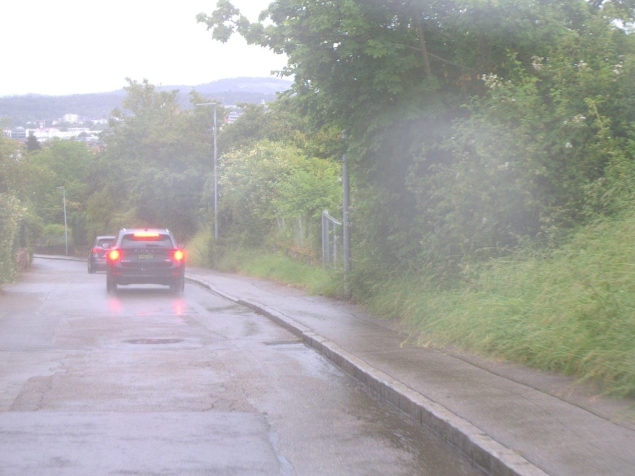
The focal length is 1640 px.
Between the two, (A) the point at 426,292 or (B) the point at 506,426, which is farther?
(A) the point at 426,292

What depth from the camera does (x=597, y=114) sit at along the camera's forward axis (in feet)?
65.5

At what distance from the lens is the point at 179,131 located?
7895 centimetres

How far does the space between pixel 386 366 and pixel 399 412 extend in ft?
8.19

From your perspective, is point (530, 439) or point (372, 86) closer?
point (530, 439)

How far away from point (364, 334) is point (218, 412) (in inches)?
254

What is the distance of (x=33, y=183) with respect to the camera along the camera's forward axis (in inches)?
1440

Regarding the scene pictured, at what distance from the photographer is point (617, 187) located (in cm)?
1957

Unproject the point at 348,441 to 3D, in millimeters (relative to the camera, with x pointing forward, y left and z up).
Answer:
(11187, -209, -1373)

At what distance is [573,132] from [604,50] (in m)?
1.44

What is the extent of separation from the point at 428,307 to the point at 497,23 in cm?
409

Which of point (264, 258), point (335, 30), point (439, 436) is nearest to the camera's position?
point (439, 436)

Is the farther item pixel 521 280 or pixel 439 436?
pixel 521 280

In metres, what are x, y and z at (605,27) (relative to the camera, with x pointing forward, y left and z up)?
(20.56, -3.58, 2.60)

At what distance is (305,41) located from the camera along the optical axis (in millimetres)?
23108

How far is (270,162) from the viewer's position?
51.0 metres

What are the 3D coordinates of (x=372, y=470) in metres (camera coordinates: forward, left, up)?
(9.88, -0.33, -1.39)

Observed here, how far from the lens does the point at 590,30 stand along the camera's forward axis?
75.5 feet

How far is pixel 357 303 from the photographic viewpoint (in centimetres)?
2591

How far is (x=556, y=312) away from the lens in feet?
51.5

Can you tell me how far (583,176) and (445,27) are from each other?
4.69 meters

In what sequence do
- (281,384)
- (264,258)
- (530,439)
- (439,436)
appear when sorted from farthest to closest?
(264,258) → (281,384) → (439,436) → (530,439)

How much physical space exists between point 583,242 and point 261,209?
34.9 metres
